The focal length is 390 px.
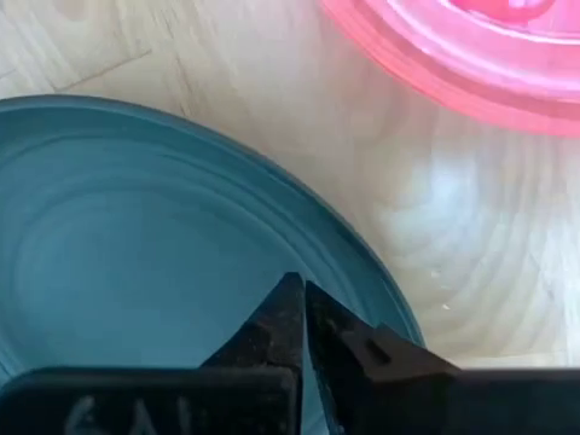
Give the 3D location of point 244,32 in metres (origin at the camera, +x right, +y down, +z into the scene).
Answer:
(-0.012, -0.048, 0.101)

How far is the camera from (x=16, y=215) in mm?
128

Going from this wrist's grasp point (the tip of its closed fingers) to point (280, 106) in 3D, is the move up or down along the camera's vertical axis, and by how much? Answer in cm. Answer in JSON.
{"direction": "up", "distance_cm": 5.0}

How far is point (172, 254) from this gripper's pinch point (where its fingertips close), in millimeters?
46

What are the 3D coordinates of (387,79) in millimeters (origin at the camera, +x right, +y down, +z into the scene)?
(25, -35, 102)

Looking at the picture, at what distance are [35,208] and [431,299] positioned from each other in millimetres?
136

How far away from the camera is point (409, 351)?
6.5cm

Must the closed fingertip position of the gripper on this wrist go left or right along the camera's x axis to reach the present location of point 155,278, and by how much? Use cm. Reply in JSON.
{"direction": "left", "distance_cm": 4.9}

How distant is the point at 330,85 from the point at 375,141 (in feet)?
0.065

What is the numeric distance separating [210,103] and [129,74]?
0.083 feet

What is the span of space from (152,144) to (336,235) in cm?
6.1

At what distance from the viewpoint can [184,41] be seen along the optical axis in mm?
104

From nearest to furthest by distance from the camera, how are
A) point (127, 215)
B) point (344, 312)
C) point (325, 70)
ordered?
1. point (344, 312)
2. point (325, 70)
3. point (127, 215)

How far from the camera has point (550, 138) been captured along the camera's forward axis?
10.4cm

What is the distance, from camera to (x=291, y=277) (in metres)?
0.104

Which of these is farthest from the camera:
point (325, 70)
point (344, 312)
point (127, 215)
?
point (127, 215)

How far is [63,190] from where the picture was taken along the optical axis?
0.122 m

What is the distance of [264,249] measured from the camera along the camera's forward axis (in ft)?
0.404

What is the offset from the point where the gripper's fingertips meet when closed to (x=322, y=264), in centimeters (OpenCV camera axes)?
(0.8, -0.5, 1.4)

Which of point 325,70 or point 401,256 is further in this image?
point 401,256

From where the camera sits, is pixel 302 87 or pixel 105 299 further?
pixel 105 299

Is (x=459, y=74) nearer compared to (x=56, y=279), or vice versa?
(x=459, y=74)

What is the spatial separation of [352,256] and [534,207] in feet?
0.169

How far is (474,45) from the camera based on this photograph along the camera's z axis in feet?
0.314

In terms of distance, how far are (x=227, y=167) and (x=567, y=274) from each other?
4.11 inches

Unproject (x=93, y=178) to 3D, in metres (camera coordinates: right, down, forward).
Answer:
(-0.062, -0.012, 0.119)

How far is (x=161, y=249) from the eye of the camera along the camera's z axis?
5.04 inches
